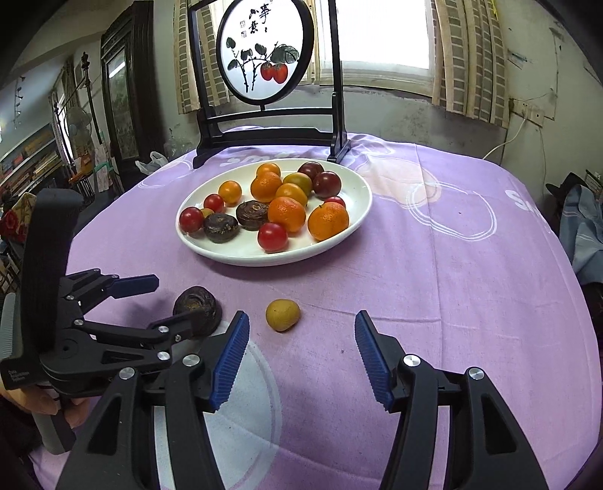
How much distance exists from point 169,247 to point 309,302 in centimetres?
20.7

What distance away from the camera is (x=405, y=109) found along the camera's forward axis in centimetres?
78.8

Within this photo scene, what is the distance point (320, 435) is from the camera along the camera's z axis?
0.396 feet

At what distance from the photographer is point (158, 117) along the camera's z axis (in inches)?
46.25

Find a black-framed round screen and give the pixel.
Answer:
(264, 53)

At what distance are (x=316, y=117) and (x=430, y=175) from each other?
2.690 feet

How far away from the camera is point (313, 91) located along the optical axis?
0.879m

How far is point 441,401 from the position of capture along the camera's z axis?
0.204ft

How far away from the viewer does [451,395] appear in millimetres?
61

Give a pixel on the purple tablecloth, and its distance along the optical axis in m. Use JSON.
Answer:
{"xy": [452, 283], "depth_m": 0.199}

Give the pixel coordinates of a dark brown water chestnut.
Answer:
(198, 308)

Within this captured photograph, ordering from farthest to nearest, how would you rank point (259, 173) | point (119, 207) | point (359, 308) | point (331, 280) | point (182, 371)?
point (119, 207) → point (259, 173) → point (331, 280) → point (359, 308) → point (182, 371)

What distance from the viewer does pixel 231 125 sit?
1.127 meters

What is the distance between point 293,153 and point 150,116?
1.387m

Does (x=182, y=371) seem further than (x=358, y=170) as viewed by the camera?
No

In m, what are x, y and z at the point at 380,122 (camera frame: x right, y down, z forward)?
(0.350, -0.605, 0.879)

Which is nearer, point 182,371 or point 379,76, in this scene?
point 182,371

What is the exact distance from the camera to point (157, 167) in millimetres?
1024

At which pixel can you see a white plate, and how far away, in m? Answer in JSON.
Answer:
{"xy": [263, 259], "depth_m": 0.198}

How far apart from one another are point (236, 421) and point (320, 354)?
82mm

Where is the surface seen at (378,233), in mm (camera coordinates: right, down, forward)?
(89, -28, 264)

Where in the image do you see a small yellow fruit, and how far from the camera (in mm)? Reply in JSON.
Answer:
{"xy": [283, 314], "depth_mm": 176}
